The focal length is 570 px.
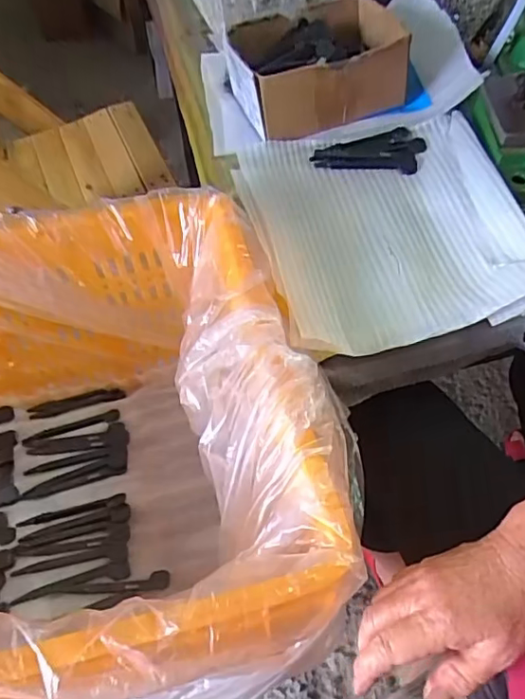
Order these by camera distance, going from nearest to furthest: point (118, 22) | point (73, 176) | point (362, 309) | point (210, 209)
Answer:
point (362, 309)
point (210, 209)
point (73, 176)
point (118, 22)

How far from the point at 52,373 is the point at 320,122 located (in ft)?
1.244

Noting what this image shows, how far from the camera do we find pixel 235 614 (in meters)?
0.284

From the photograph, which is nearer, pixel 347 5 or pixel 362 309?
pixel 362 309

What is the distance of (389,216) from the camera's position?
51.2 centimetres

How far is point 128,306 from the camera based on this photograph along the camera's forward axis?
1.806ft

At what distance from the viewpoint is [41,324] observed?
53.5 cm

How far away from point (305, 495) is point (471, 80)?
441mm

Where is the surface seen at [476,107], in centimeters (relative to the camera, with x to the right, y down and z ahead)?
(20.3, -22.8, 54.6)

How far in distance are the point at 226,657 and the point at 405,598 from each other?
10.7cm

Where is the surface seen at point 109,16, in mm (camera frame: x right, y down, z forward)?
(-425, -930, 1719)

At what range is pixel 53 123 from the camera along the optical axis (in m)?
1.073

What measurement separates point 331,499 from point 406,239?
26.6cm

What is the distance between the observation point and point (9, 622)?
0.948 ft

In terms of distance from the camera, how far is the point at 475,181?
503mm

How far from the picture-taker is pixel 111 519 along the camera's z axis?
51.8 cm

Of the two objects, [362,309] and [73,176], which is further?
[73,176]

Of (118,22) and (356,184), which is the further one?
(118,22)

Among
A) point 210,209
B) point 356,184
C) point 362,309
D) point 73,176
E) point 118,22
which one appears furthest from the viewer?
point 118,22

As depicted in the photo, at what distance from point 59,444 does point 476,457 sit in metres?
0.406

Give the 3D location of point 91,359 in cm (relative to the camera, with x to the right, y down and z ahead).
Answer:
(-17.4, 1.2, 59.4)

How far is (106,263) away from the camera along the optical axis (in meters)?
0.509

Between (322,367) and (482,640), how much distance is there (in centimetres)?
21.3
